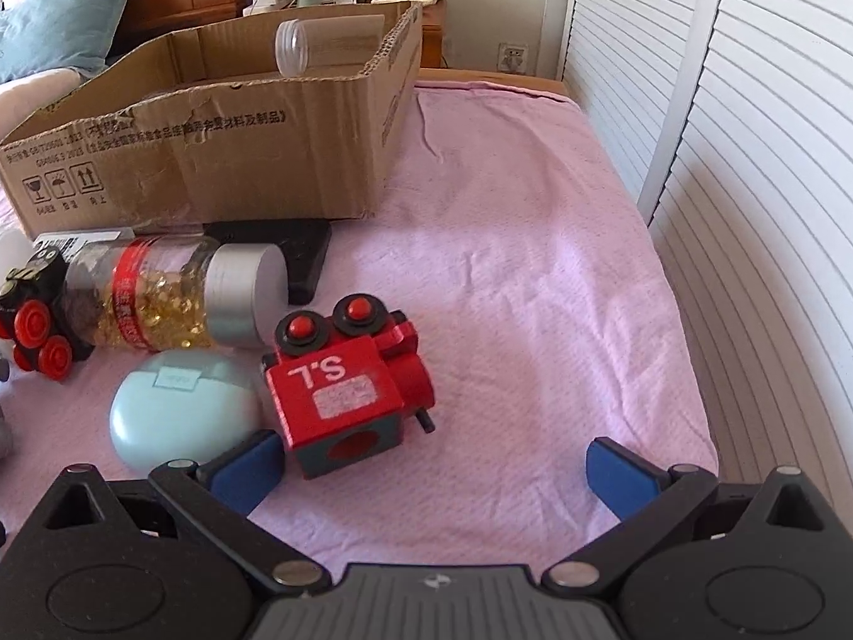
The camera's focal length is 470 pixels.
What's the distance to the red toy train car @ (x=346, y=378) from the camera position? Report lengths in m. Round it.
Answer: The depth is 0.14 meters.
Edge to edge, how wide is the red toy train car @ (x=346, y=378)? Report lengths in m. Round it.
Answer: It's about 0.05 meters across.
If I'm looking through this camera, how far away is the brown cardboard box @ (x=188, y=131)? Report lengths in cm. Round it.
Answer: The brown cardboard box @ (x=188, y=131) sits about 18 centimeters away.
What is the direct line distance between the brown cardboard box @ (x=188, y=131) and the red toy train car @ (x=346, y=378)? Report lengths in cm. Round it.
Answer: About 14 centimeters.
